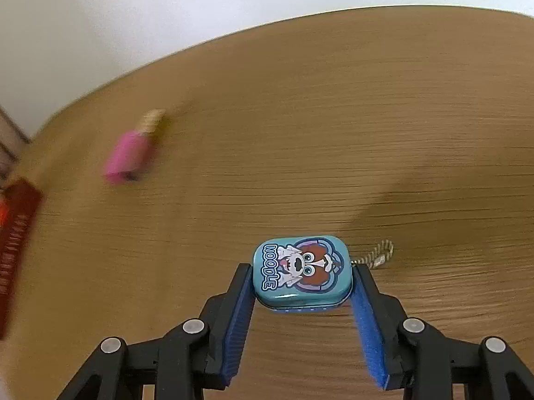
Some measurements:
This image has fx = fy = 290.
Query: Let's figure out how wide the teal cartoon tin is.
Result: 3.9 cm
